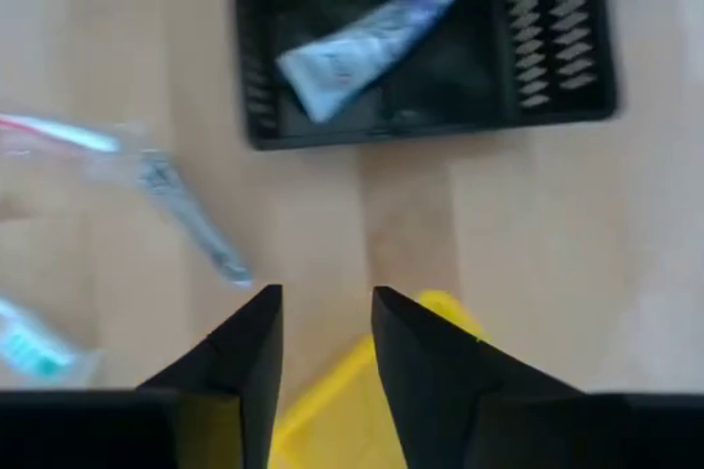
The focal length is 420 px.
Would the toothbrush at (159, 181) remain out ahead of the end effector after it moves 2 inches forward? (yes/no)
Yes.
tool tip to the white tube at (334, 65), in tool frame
Right: 0.4 inches; up: 2.3 inches; forward: 4.9 inches.
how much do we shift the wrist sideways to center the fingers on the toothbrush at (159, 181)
Left: 3.1 inches.
